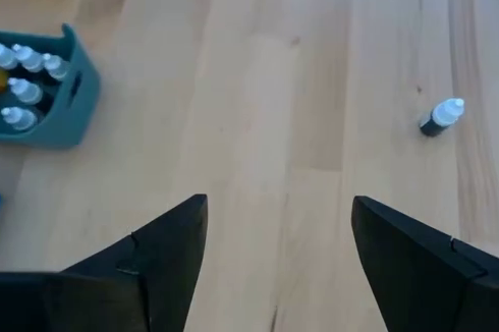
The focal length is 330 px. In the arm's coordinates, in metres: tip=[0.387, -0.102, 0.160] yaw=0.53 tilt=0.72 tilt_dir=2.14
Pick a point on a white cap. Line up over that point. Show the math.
White cap: at (450, 109)
Spot straight below the gripper: (268, 250)
Gap right in the image ≈ 0.137 m
Gap up in the image ≈ 0.097 m
Image right, in the arm's axes = (cos(yaw), sin(yaw)) = (cos(0.53), sin(0.53)) = (0.863, 0.506)
Image up, in the arm's axes = (-sin(yaw), cos(yaw)) = (-0.506, 0.863)
Move = gap right · image right + gap up · image up = 0.137 · (0.863, 0.506) + 0.097 · (-0.506, 0.863) = (0.069, 0.153) m
Goal = tip + move = (0.387, -0.102) + (0.069, 0.153) = (0.456, 0.051) m
Length of the move = √(0.069² + 0.153²) = 0.168 m
Lined up already (within 0.02 m)? 0.168 ≥ 0.02, so no
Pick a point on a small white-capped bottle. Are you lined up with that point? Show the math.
Small white-capped bottle: at (2, 55)
Spot straight below the gripper: (268, 250)
Gap right in the image ≈ -0.228 m
Gap up in the image ≈ 0.158 m
Image right, in the arm's axes = (cos(yaw), sin(yaw)) = (cos(0.53), sin(0.53)) = (0.863, 0.506)
Image up, in the arm's axes = (-sin(yaw), cos(yaw)) = (-0.506, 0.863)
Move = gap right · image right + gap up · image up = -0.228 · (0.863, 0.506) + 0.158 · (-0.506, 0.863) = (-0.277, 0.021) m
Goal = tip + move = (0.387, -0.102) + (-0.277, 0.021) = (0.110, -0.081) m
Length of the move = √((-0.277)² + 0.021²) = 0.278 m
Lined up (within 0.02 m)? 0.278 ≥ 0.02, so no
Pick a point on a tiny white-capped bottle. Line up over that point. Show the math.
Tiny white-capped bottle: at (19, 117)
Spot straight below the gripper: (268, 250)
Gap right in the image ≈ -0.200 m
Gap up in the image ≈ 0.100 m
Image right, in the arm's axes = (cos(yaw), sin(yaw)) = (cos(0.53), sin(0.53)) = (0.863, 0.506)
Image up, in the arm's axes = (-sin(yaw), cos(yaw)) = (-0.506, 0.863)
Move = gap right · image right + gap up · image up = -0.200 · (0.863, 0.506) + 0.100 · (-0.506, 0.863) = (-0.223, -0.015) m
Goal = tip + move = (0.387, -0.102) + (-0.223, -0.015) = (0.164, -0.117) m
Length of the move = √((-0.223)² + (-0.015)²) = 0.224 m
Lined up already (within 0.02 m)? 0.224 ≥ 0.02, so no
